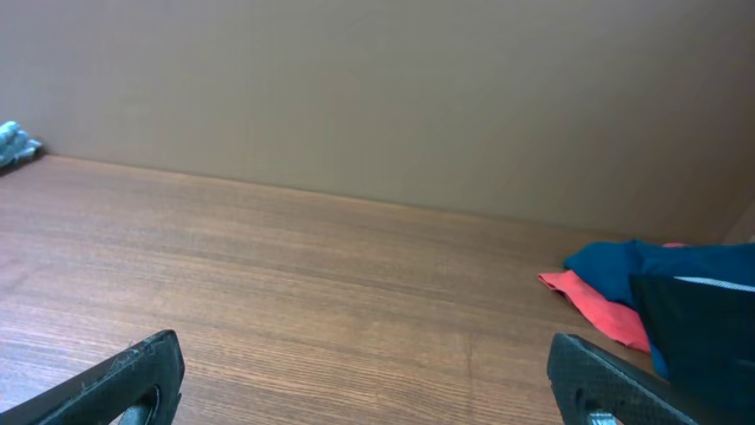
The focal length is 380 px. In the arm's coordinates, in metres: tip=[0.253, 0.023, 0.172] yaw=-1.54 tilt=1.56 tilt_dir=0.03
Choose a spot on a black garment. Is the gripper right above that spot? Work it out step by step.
Black garment: pixel (698, 314)
Spot straight below the gripper: below the picture
Offset right in the picture ≈ 0.319 m
Offset up in the picture ≈ 0.212 m
Picture right, in the arm's axes = (cos(yaw), sin(yaw)) = (cos(-1.54), sin(-1.54)) = (0.031, -1.000)
Picture up, in the arm's axes = (-sin(yaw), cos(yaw)) = (1.000, 0.031)
Move = offset right × picture right + offset up × picture up = 0.319 × (0.031, -1.000) + 0.212 × (1.000, 0.031) = (0.222, -0.312) m
Goal = tip + move = (0.253, 0.023) + (0.222, -0.312) = (0.475, -0.289) m
Distance to move = √(0.222² + (-0.312)²) = 0.383 m
Lined up (within 0.02 m)? 0.383 ≥ 0.02, so no
